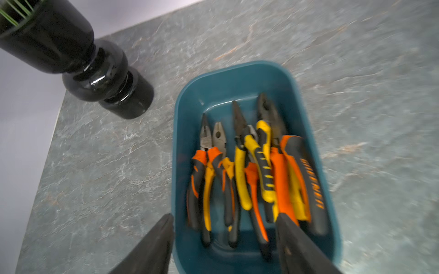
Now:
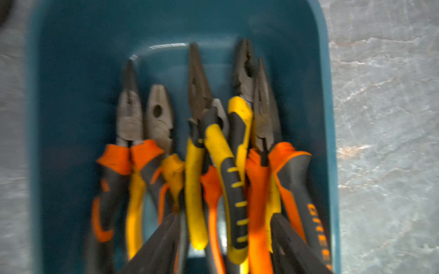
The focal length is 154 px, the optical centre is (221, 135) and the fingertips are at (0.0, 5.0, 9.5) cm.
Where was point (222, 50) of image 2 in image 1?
[249, 101]
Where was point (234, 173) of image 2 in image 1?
[261, 154]
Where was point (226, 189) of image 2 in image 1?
[258, 161]
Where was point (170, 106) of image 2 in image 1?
[224, 132]
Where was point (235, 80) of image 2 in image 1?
[259, 113]
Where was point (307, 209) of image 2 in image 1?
[301, 162]
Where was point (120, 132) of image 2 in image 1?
[202, 144]
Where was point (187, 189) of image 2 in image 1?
[237, 174]
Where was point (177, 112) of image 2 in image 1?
[228, 136]
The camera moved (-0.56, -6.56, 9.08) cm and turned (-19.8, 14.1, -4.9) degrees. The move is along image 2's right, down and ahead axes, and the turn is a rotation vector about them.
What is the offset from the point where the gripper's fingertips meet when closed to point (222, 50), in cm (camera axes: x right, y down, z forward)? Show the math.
Same point in image 1: (249, 101)
Lens distortion: small
Corrected for the turn = (249, 101) rotated by (19.8, -14.1, 4.9) degrees = (217, 40)
Disparity in y = 40 - 50 = -10 px
Pixels from centre = 40 - 135 = -95 px
Depth = (focal length * move down - pixels from centre * move ahead) / disparity = (154 * (-6.56) - (-95) * 9.08) / (-10) = (-1010.24 - (-862.6)) / (-10) = -147.64 / (-10) = 14.8 cm
Right of the camera: about 0.1 cm
Down from the camera: about -7.7 cm
From the fingertips = (right, down, depth) - fingertips = (0.1, -7.7, 14.8) - (0.0, 5.0, 9.5) = (0.1, -12.7, 5.3) cm
Between the fingers? no
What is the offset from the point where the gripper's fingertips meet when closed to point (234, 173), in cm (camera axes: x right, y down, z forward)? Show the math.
Same point in image 1: (261, 154)
Lens distortion: small
Corrected for the turn = (261, 154) rotated by (19.8, -14.1, 4.9) degrees = (223, 102)
Disparity in y = 102 - 173 = -71 px
Pixels from centre = 102 - 135 = -33 px
Depth = (focal length * move down - pixels from centre * move ahead) / disparity = (154 * (-6.56) - (-33) * 9.08) / (-71) = (-1010.24 - (-299.64)) / (-71) = -710.6 / (-71) = 10.0 cm
Right of the camera = (x - centre x) * depth / focal length = (234 - 221) * 10.0 / 154 = 0.8 cm
Down from the camera = (y - centre y) * depth / focal length = (173 - 135) * 10.0 / 154 = 2.5 cm
From the fingertips = (right, down, depth) - fingertips = (0.8, 2.5, 10.0) - (0.0, 5.0, 9.5) = (0.8, -2.5, 0.5) cm
Between the fingers? no
